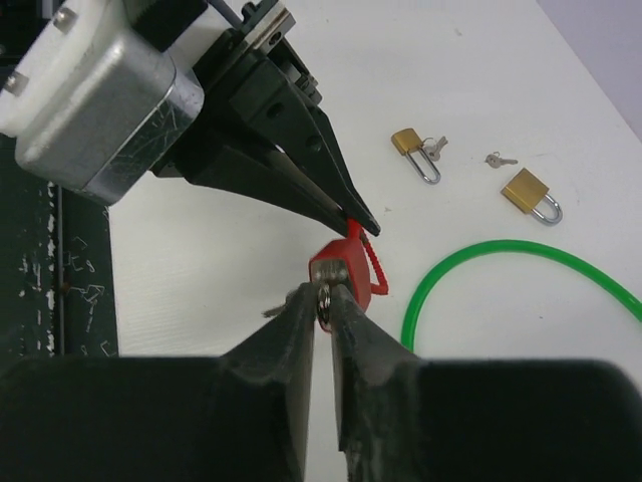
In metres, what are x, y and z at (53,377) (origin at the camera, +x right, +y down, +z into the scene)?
(-0.024, 0.011, 0.034)

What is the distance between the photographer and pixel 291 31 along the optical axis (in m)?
0.510

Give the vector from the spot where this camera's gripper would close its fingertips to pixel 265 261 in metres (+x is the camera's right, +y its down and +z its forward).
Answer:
(-0.053, -0.004, 0.210)

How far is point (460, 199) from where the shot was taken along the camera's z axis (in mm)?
441

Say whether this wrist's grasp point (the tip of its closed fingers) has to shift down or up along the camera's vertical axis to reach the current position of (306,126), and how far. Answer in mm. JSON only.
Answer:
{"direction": "up", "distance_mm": 67}

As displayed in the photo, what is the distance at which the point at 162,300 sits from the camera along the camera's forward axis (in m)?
0.325

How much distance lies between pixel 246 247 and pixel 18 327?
18.4cm

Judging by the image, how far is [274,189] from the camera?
0.179m

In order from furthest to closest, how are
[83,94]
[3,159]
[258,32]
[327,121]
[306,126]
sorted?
[3,159]
[327,121]
[306,126]
[258,32]
[83,94]

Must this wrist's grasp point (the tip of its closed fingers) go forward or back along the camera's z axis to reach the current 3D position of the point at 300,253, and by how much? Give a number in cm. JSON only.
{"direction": "forward", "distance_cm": 22.1}

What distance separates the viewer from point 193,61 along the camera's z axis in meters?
0.132

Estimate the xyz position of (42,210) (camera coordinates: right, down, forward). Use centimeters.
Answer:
(-24.5, -3.1, 33.8)

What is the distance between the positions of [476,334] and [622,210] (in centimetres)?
28.8

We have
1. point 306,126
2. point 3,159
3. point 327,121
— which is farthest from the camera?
point 3,159

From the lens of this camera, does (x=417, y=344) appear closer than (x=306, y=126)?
No

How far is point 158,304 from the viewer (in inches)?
12.74

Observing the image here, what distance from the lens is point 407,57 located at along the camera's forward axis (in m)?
0.536

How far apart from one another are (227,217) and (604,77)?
2.015ft

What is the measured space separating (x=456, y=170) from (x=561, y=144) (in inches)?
7.05

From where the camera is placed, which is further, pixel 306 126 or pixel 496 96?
pixel 496 96

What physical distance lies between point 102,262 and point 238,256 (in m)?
0.117

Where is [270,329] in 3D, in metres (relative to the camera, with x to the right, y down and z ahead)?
(-0.014, 0.021, 0.098)

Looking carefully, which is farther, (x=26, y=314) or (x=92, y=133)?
(x=26, y=314)

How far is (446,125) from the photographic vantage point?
49.1cm

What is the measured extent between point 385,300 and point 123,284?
9.00 inches

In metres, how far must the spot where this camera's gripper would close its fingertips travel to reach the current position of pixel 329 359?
0.198

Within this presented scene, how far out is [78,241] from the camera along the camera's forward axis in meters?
0.344
